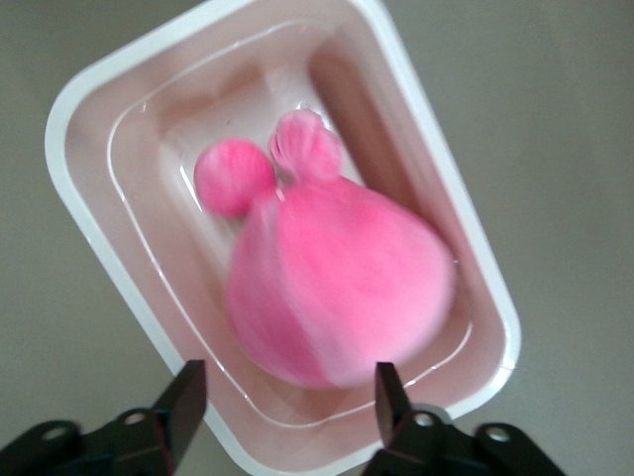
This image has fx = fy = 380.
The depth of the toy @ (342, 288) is 26cm.
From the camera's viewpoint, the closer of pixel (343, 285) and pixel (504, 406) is pixel (343, 285).
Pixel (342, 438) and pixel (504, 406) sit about 24cm from each other.
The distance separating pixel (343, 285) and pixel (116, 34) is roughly 32cm.
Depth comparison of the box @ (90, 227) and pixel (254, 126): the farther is pixel (254, 126).
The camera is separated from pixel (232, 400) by 32cm.
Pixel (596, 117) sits 40cm from the camera.
